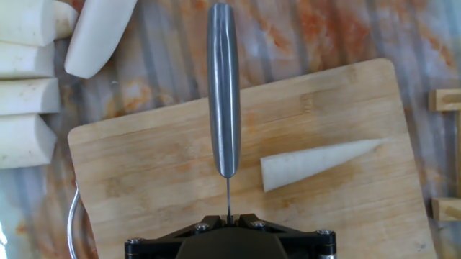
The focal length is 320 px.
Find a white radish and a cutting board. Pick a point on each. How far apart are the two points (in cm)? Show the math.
White radish: pixel (287, 167), depth ≈ 30.5 cm
Cutting board: pixel (153, 183), depth ≈ 32.9 cm
Difference in the image plane ≈ 13.3 cm
Depth difference = 32.9 - 30.5 = 2.4 cm
Total distance = √(difference in the image plane² + depth difference²) = √(13.3² + 2.4²) = 13.5 cm
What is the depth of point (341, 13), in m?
0.342
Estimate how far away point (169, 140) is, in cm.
32.9
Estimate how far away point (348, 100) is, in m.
0.328
